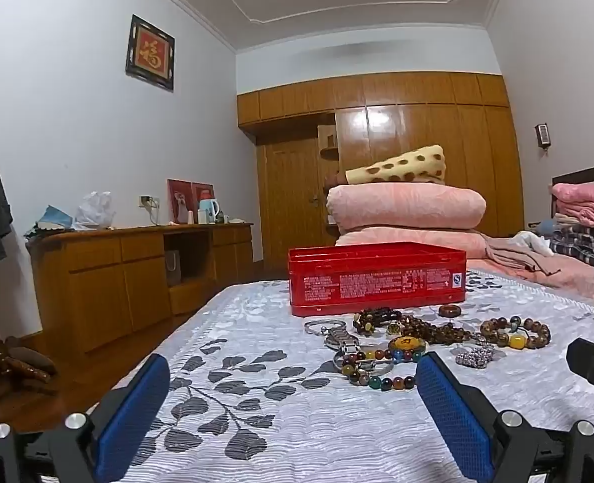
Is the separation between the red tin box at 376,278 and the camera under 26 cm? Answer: nope
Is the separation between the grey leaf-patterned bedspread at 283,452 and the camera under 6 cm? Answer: nope
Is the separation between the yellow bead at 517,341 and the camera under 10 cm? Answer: nope
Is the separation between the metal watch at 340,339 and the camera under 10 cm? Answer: nope
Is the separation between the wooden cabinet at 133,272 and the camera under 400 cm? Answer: yep
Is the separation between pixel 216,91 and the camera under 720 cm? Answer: yep
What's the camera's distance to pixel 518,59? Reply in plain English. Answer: Estimated at 237 cm.
